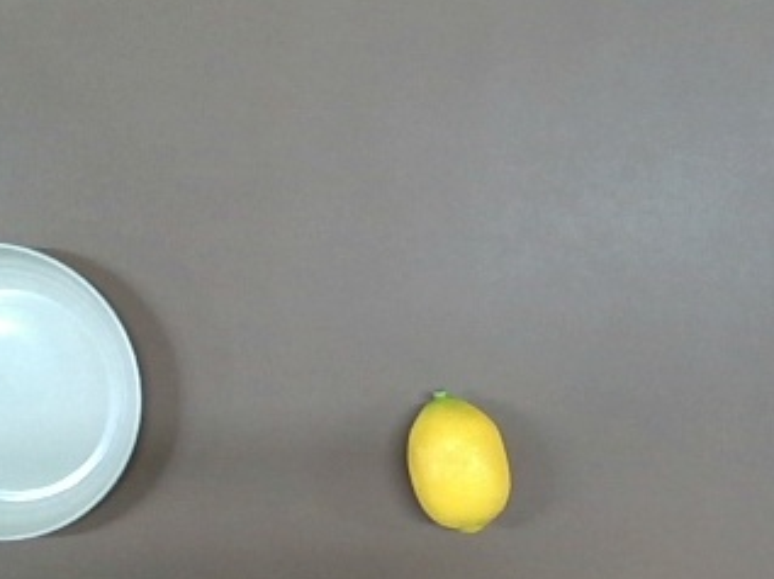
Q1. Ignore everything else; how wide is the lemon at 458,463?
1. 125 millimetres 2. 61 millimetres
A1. 2. 61 millimetres

